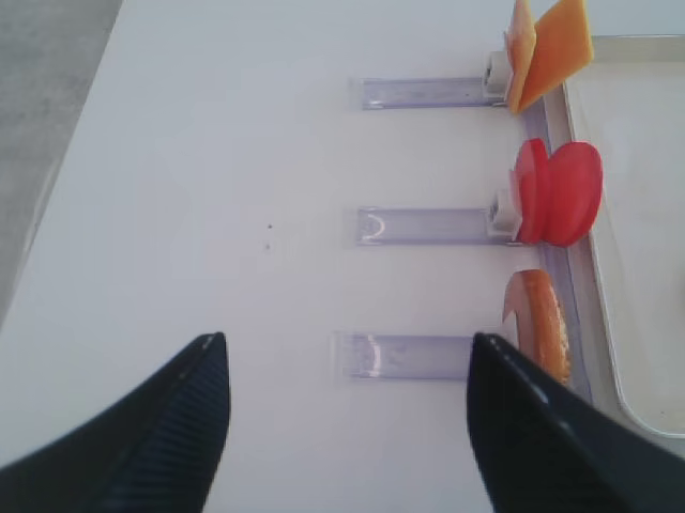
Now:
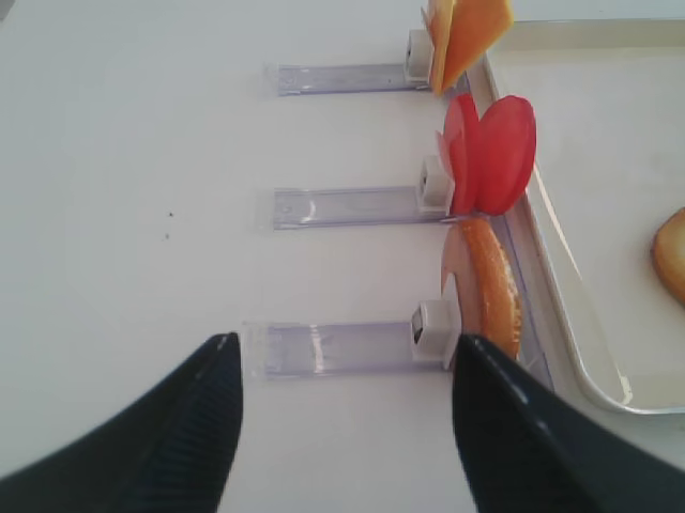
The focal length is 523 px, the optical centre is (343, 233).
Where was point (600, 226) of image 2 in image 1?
[659, 257]
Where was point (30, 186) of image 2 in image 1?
[154, 193]
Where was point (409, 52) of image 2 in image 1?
[489, 71]
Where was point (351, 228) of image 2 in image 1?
[425, 246]
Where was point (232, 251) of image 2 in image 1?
[322, 263]
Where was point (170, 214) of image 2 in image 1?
[270, 225]
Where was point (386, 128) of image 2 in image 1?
[462, 147]
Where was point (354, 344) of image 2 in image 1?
[424, 355]
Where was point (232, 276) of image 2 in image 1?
[322, 286]
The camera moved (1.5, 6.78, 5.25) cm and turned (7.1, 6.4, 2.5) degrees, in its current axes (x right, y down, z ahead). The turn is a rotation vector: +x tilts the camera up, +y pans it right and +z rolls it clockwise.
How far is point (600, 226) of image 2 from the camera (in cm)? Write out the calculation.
Match in image 1: (659, 257)
Lens distortion: small
Corrected for the turn = (659, 257) rotated by (-7.1, -6.4, -2.5) degrees = (589, 307)
Shift in y = 307 - 226 = 81 px
Pixels from centre = 307 - 233 = 74 px
Depth = (focal length × move down - pixels from centre × move ahead) / shift = (523 × 6.78 - 74 × 5.25) / 81 = (3545.94 - 388.5) / 81 = 3157.44 / 81 = 39.0 cm
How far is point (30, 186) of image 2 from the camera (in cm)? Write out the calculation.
Match in image 1: (154, 193)
Lens distortion: small
Corrected for the turn = (154, 193) rotated by (-7.1, -6.4, -2.5) degrees = (85, 268)
Shift in y = 268 - 186 = 82 px
Pixels from centre = 268 - 233 = 35 px
Depth = (focal length × move down - pixels from centre × move ahead) / shift = (523 × 6.78 - 35 × 5.25) / 82 = (3545.94 - 183.75) / 82 = 3362.19 / 82 = 41.0 cm
